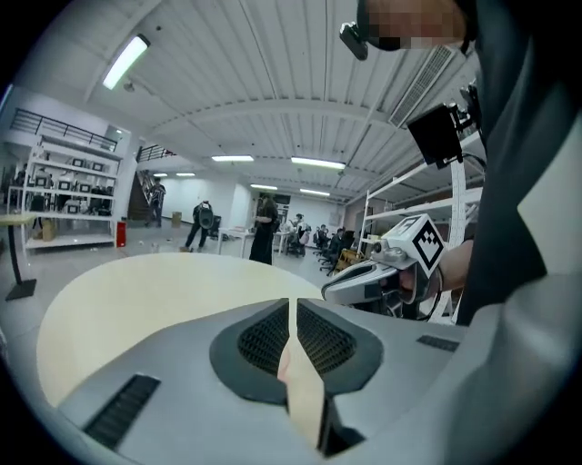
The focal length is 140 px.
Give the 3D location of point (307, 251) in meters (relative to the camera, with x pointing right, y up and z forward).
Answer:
(0.646, -0.813, 5.390)

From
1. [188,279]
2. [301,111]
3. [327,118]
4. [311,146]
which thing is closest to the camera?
[188,279]

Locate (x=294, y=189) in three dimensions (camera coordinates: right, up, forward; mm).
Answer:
(96, 1548, 4968)

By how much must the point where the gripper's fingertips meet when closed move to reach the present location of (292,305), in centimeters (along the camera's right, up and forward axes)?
(-0.5, -22.7, 36.4)

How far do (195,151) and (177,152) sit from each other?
55.9 centimetres

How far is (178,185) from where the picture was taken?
4.767m

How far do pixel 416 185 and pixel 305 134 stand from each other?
228.4cm

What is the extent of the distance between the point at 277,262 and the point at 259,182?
3.211 metres

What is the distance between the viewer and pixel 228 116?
1.870 m

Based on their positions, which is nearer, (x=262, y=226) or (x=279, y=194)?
(x=262, y=226)

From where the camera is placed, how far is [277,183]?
4982 mm

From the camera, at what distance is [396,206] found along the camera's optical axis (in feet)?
7.975

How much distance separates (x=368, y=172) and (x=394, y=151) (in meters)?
1.181

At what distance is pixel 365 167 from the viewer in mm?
3325

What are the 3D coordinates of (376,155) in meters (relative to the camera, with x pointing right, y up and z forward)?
(1.970, 1.740, 2.634)

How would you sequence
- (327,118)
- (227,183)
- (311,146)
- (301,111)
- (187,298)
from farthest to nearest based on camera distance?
(227,183), (311,146), (327,118), (301,111), (187,298)

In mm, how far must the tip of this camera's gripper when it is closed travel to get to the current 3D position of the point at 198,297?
456

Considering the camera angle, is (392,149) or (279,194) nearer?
(392,149)

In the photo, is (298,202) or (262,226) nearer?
(262,226)

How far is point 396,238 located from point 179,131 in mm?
4431

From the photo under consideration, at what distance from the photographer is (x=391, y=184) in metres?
1.699

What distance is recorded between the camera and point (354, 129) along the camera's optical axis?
2.046m

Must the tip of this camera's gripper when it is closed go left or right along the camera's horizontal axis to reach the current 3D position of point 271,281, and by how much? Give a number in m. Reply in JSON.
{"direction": "left", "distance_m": 0.109}

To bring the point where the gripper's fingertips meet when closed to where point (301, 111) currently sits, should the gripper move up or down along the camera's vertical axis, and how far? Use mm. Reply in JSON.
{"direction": "up", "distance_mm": 1833}

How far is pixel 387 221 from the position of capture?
2301 millimetres

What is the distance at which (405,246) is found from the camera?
15.7cm

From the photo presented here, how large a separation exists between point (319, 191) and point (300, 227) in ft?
5.132
